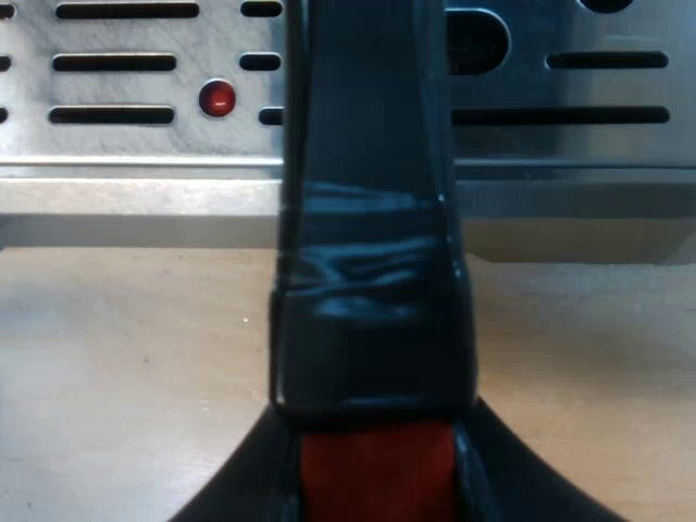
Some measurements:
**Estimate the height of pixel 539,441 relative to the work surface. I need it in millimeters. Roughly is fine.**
0 millimetres

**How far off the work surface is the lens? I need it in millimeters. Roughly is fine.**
243 millimetres

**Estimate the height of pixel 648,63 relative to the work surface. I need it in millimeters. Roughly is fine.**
58 millimetres

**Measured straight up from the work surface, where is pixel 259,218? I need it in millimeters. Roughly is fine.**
46 millimetres

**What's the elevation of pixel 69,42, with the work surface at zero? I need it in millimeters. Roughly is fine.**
56 millimetres

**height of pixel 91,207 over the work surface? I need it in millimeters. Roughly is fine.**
51 millimetres

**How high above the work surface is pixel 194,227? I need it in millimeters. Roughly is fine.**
40 millimetres

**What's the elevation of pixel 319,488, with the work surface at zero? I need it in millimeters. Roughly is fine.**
157 millimetres

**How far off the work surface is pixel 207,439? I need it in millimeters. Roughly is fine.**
0 millimetres

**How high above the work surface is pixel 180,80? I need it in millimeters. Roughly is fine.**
56 millimetres

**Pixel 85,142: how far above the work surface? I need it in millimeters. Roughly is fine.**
56 millimetres

